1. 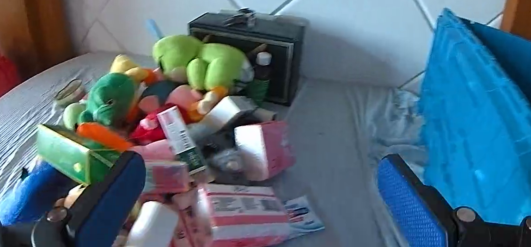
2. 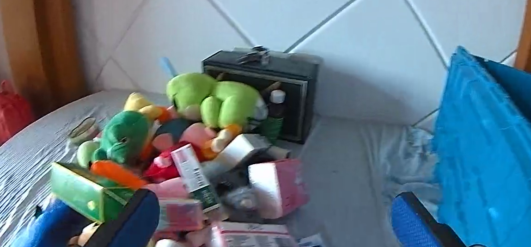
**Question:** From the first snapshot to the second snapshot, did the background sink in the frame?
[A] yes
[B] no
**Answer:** [A] yes

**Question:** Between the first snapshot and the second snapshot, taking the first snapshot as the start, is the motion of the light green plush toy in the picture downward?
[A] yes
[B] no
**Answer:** [A] yes

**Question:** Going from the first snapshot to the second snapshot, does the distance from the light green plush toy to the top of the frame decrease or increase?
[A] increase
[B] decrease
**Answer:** [A] increase

